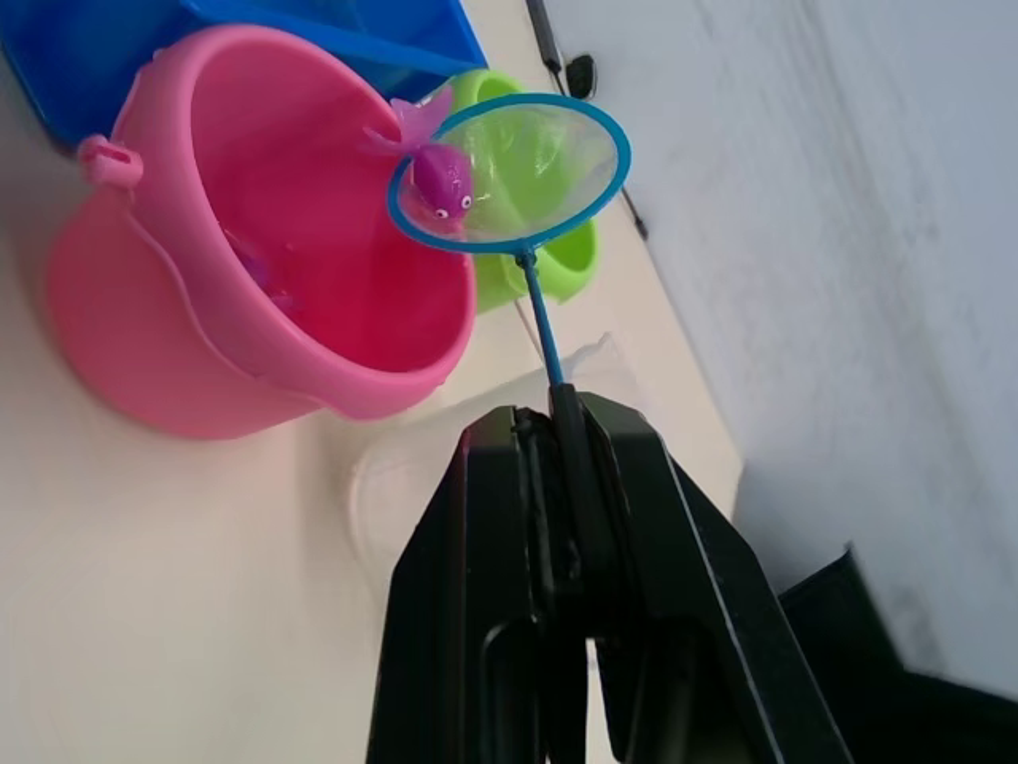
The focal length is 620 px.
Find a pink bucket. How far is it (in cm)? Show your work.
Position in the image: (161, 319)
Opposite edges: (143, 68), (319, 405)
Apparent span = √((319 - 143)² + (405 - 68)²) = 380 px
True span ≈ 9.7 cm
Depth = focal length · true span / apparent span = 620 · 9.7 / 380 = 15.8 cm
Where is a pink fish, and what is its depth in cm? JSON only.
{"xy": [439, 167], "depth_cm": 19.8}
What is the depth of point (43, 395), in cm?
17.9
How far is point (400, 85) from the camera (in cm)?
27.3
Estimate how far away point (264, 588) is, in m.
0.218
